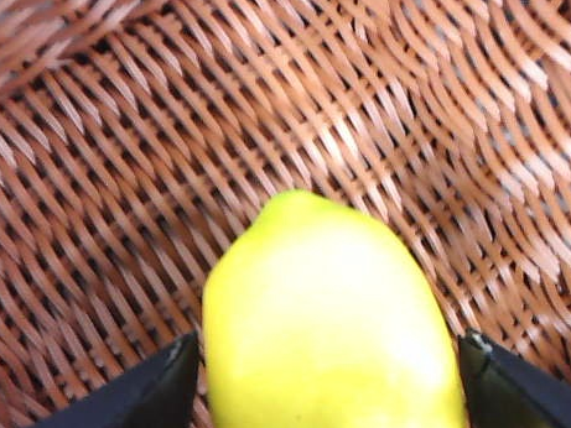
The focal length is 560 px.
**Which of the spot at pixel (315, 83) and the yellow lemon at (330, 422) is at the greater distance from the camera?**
The spot at pixel (315, 83)

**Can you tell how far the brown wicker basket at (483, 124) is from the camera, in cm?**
14.9 centimeters

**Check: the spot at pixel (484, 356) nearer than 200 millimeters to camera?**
Yes

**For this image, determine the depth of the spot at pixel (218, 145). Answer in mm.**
167 millimeters

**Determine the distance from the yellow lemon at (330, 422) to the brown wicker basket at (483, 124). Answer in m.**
0.089 meters

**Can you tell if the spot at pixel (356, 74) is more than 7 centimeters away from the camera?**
Yes

